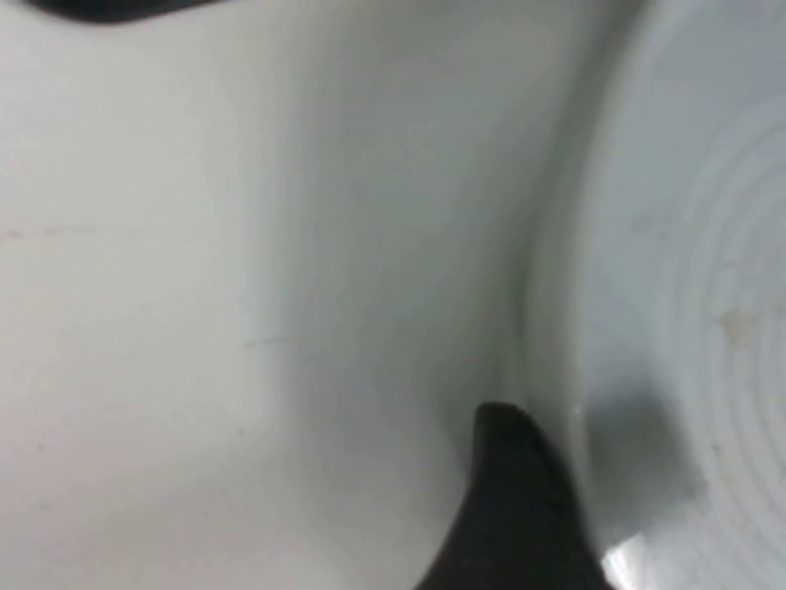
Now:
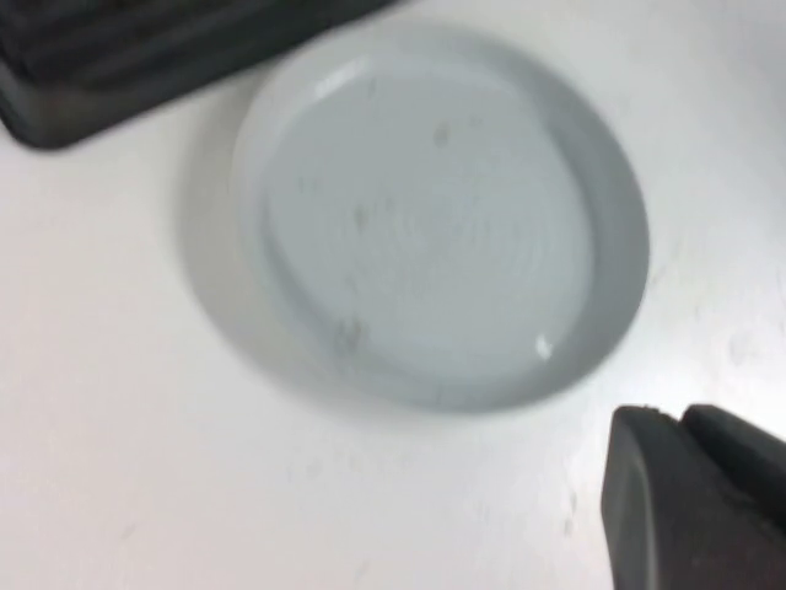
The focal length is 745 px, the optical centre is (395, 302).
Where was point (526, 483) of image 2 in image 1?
out of view
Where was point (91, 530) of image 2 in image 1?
out of view
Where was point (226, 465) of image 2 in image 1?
out of view
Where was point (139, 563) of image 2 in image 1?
out of view
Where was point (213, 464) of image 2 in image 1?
out of view
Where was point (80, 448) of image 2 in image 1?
out of view
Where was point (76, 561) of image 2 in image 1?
out of view
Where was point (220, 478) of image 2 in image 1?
out of view
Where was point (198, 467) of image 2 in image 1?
out of view
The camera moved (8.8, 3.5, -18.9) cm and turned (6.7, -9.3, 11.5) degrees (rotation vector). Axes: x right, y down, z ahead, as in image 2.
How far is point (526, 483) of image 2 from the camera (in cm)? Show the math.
Same point in image 1: out of view, so can't triangulate
Estimated depth ≈ 34.5 cm
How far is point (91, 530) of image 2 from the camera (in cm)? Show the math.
Same point in image 1: out of view, so can't triangulate
Estimated depth ≈ 29.5 cm
